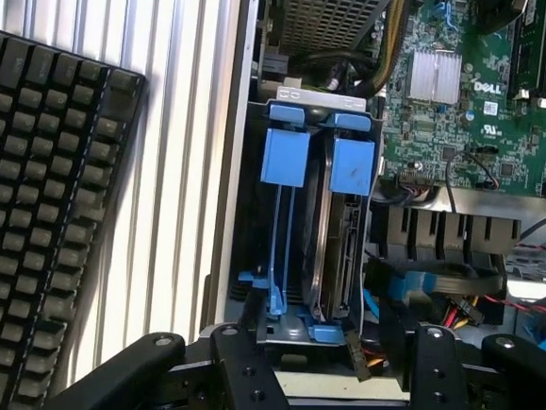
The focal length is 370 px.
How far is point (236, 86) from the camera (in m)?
0.164
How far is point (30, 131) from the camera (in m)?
0.287
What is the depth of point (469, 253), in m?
0.257
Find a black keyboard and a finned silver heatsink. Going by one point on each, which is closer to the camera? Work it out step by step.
Black keyboard: at (66, 108), depth ≈ 29.0 cm
Finned silver heatsink: at (435, 72), depth ≈ 32.0 cm
Depths: 29.0 < 32.0
Answer: black keyboard
